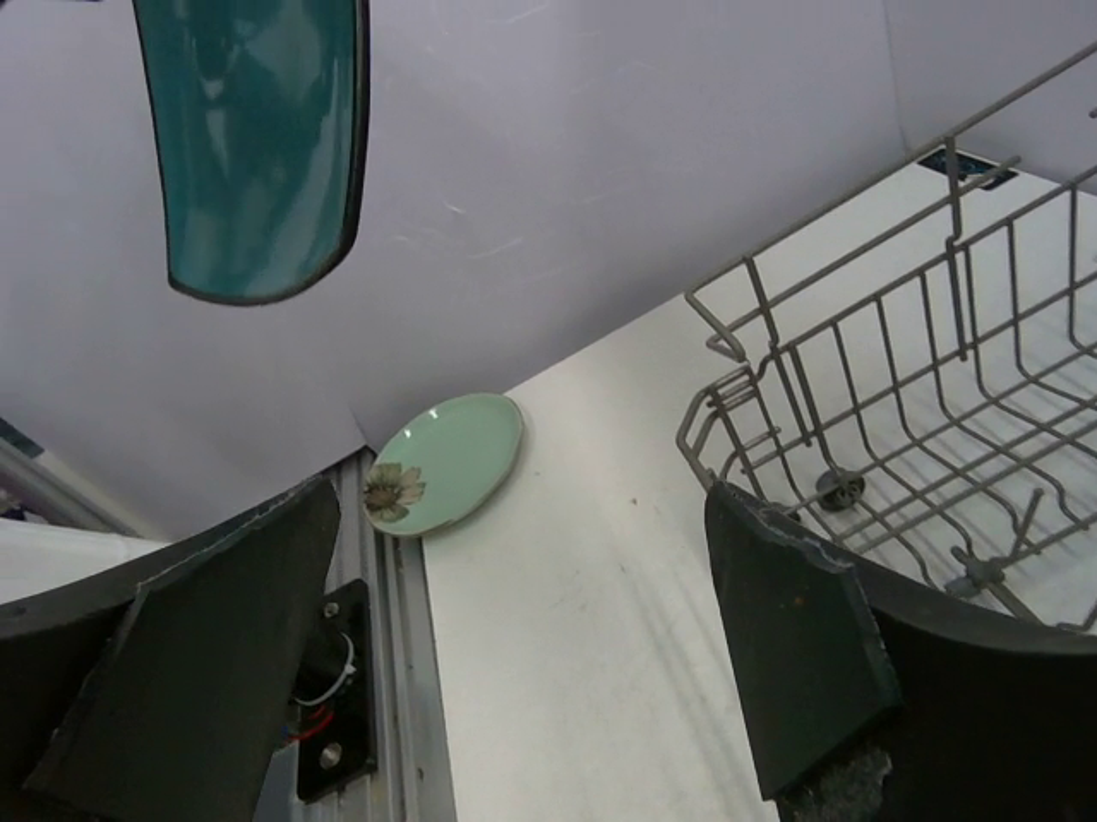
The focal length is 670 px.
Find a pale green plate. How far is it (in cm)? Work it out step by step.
Pixel: (436, 471)
Opposite edges: (380, 527), (508, 399)
Span in pixels = √((508 - 380)² + (527 - 399)²) = 181 px
Actual span ≈ 19.4 cm
Depth = focal length · actual span / span in pixels = 670 · 19.4 / 181 = 71.8 cm
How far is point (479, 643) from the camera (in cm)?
55.7
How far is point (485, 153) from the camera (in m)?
0.680
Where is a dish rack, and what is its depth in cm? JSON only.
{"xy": [981, 415], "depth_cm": 49.4}
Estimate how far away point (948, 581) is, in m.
0.404
